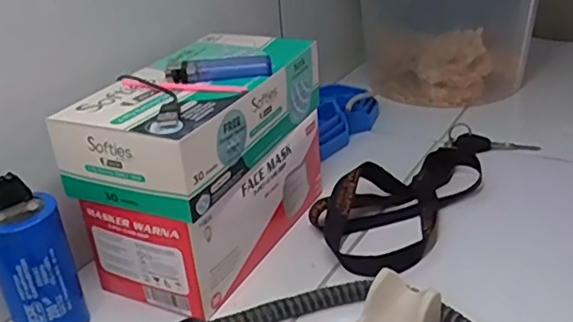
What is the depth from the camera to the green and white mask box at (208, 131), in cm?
47.2
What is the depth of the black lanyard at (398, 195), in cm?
54.2
